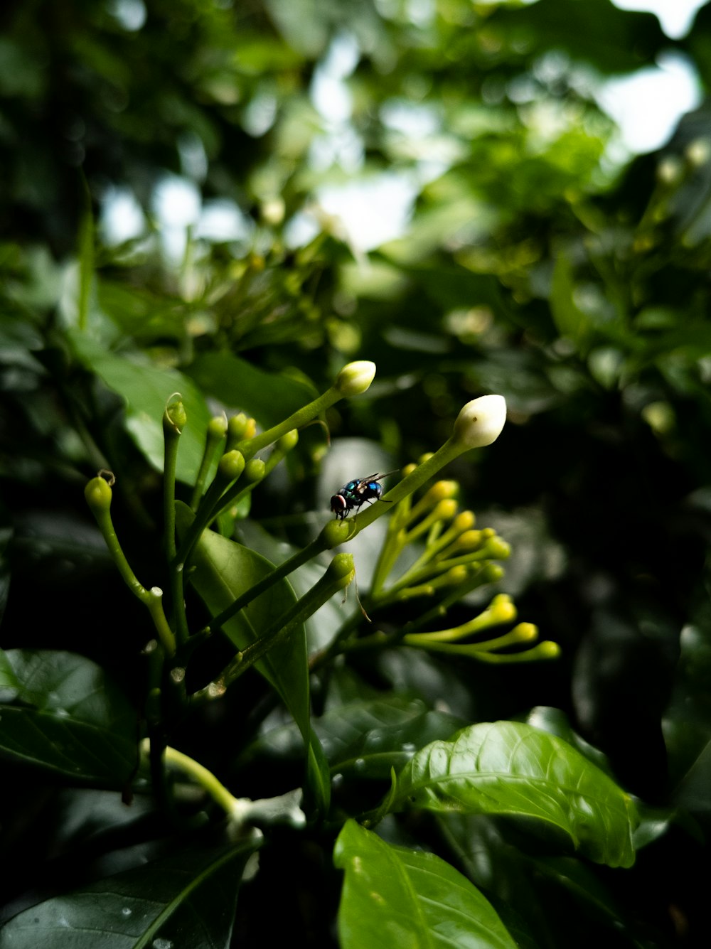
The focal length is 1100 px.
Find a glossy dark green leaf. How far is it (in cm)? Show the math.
Pixel: (247, 625)
Edges: (178, 503), (326, 799)
Size in the image = sqrt((326 - 178)**2 + (799 - 503)**2) = 331 px
Actual size ~ 3.2 cm
Depth = focal length * actual size / size in the image = 1100 * 3.2 / 331 = 10.6 cm
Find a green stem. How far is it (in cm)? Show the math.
Pixel: (170, 518)
Edges: (169, 406), (178, 647)
Size in the image = sqrt((178 - 169)**2 + (647 - 406)**2) = 241 px
Actual size ~ 2.2 cm
Depth = focal length * actual size / size in the image = 1100 * 2.2 / 241 = 10.0 cm
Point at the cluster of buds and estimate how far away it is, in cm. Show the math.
Pixel: (451, 579)
Edges: (405, 469), (508, 660)
Size in the image = sqrt((508 - 405)**2 + (660 - 469)**2) = 217 px
Actual size ~ 2.5 cm
Depth = focal length * actual size / size in the image = 1100 * 2.5 / 217 = 12.7 cm
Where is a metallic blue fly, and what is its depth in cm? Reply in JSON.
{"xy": [358, 495], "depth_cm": 11.7}
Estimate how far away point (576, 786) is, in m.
0.106
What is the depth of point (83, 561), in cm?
14.1
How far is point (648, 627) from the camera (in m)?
0.154
